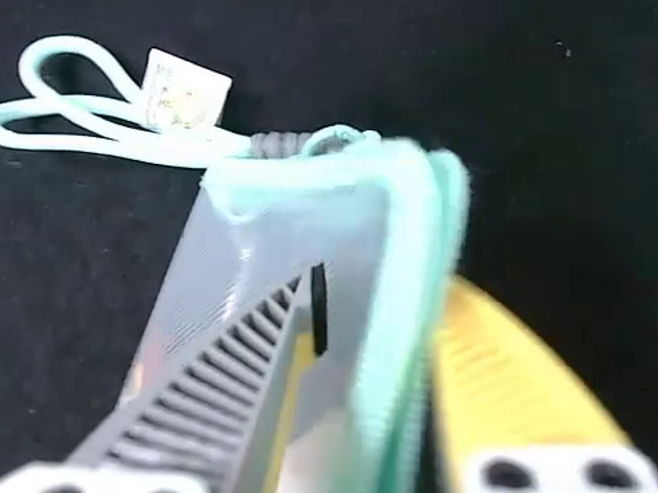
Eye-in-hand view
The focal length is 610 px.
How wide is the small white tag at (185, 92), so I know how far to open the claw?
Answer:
3.0 centimetres
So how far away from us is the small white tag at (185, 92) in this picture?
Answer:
21.8 centimetres
